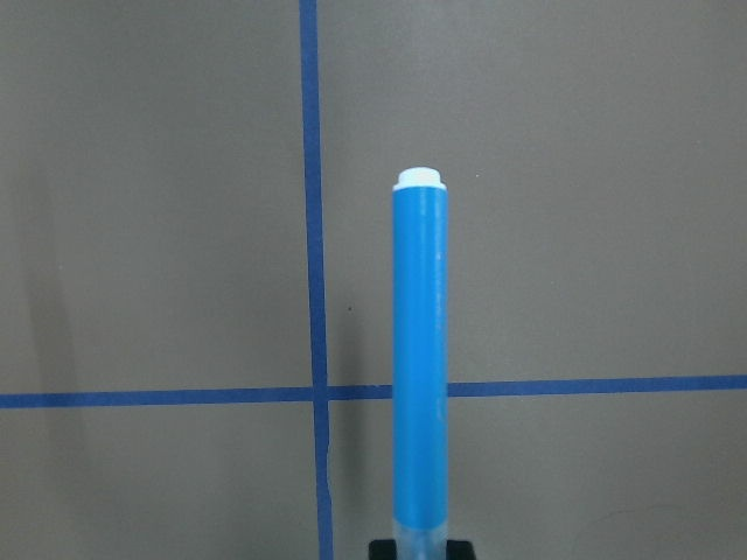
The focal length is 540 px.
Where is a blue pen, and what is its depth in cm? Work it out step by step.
Location: (418, 197)
Edge pixels: (393, 364), (446, 364)
Size in the image = 446 - 393 = 53 px
Real size ~ 1.3 cm
Depth = focal length * real size / size in the image = 540 * 1.3 / 53 = 13.2 cm
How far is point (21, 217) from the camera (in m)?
0.34
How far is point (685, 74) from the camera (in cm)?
32.5
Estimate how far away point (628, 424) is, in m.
0.36
